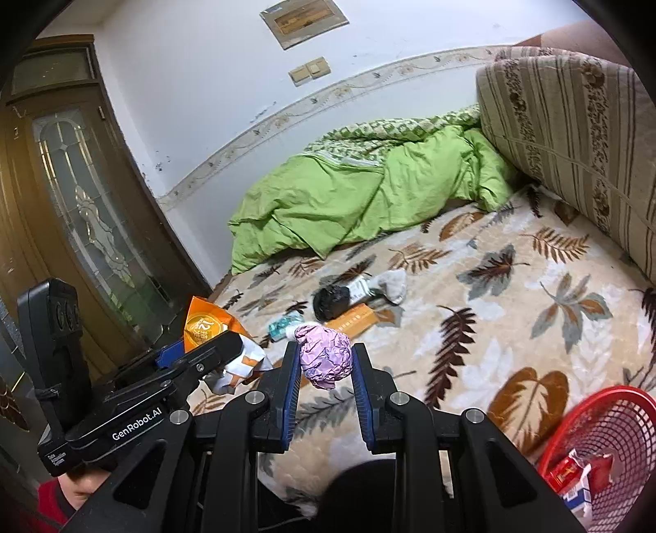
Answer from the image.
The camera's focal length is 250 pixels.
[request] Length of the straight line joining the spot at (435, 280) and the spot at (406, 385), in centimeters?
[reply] About 23.9 centimetres.
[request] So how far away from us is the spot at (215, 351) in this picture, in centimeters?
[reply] 14.7 centimetres or so.
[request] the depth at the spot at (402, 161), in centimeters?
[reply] About 73.2 centimetres.
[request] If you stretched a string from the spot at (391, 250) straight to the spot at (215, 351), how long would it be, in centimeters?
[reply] Close to 57.7 centimetres.
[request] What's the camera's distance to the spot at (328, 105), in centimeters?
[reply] I'd estimate 87.7 centimetres.
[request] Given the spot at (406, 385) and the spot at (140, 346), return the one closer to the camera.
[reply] Should be the spot at (406, 385).
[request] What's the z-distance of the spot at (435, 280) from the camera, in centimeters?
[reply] 46.3 centimetres or so.
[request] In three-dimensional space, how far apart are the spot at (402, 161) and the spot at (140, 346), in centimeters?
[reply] Approximately 128.7 centimetres.
